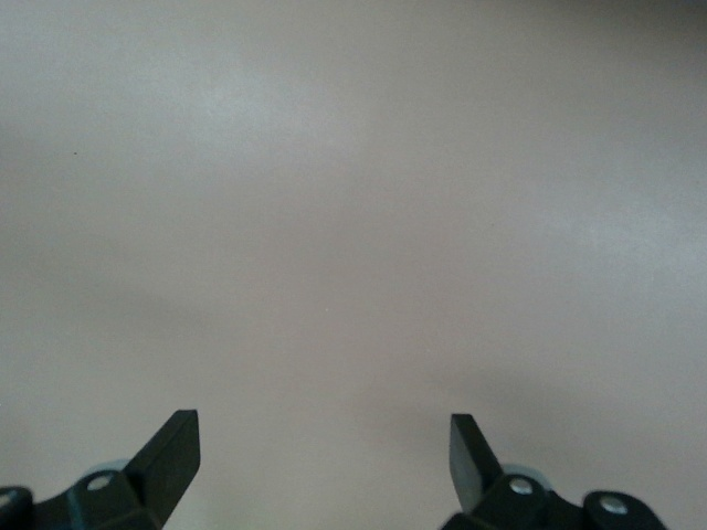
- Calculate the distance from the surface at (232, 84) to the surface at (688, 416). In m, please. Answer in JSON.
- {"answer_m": 0.682}
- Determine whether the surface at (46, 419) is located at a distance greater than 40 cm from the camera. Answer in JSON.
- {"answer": true}
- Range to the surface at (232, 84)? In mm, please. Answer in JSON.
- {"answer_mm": 515}
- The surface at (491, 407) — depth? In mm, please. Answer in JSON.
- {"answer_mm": 529}
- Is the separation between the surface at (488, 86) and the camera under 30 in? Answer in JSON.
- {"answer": true}
